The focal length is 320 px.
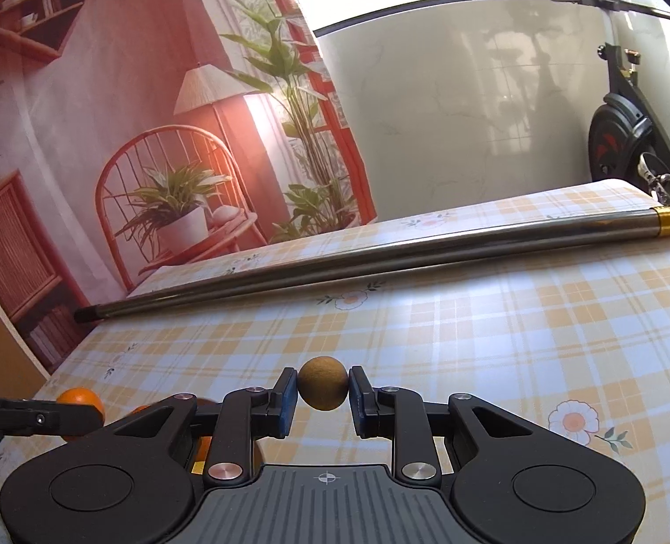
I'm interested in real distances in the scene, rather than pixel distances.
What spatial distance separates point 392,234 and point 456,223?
82 mm

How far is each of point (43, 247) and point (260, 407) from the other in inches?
31.23

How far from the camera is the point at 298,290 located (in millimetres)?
357

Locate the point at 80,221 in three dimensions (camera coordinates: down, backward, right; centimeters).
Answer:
(-13.3, -60.3, -59.5)

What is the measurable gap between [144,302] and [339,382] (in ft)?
1.444

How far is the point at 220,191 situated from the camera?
2.801ft

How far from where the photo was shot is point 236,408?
0.265 feet

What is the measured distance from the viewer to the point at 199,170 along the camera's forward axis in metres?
0.803

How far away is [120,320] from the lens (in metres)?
0.475

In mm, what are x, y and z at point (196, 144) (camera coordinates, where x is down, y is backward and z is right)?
(-350, -784, -366)

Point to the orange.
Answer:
[80, 397]

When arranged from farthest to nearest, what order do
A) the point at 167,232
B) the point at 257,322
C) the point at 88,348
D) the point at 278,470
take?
the point at 167,232 → the point at 88,348 → the point at 257,322 → the point at 278,470

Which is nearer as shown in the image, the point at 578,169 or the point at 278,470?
the point at 278,470

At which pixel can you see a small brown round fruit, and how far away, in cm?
(323, 389), 12.7 cm

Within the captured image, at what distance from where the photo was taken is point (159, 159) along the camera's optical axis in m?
0.721

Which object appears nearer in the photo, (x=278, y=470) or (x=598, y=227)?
(x=278, y=470)

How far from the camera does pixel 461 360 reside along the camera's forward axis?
0.651 feet

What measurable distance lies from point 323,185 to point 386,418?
1.066m

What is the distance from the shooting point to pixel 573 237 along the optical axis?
0.795 ft
